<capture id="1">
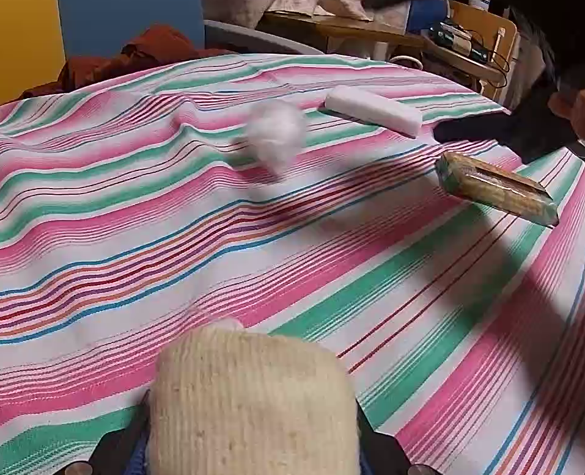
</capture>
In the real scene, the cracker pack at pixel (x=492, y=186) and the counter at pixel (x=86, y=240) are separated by 276 mm, point to point.
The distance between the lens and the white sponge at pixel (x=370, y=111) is 351 mm.
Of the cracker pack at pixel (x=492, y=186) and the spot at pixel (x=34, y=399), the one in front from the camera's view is the spot at pixel (x=34, y=399).
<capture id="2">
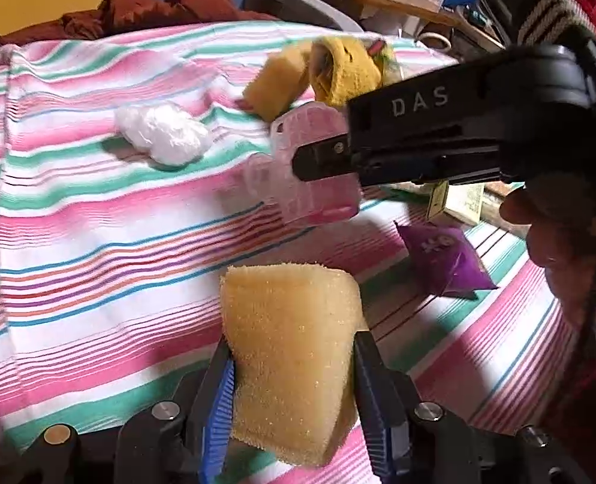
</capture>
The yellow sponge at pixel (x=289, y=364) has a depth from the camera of 95 mm.
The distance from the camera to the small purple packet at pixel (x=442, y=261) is 204 mm.
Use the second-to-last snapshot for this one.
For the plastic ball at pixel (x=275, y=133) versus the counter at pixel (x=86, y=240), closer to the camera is the counter.
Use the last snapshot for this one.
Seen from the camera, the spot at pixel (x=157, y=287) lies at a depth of 173 mm.
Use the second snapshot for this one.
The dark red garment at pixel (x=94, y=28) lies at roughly 524 mm from the camera.
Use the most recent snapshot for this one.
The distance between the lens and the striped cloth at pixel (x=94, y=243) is 177 mm.
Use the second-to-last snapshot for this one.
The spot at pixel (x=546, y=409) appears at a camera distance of 129 mm.
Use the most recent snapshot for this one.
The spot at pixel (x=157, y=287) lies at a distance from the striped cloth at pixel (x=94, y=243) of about 45 mm.
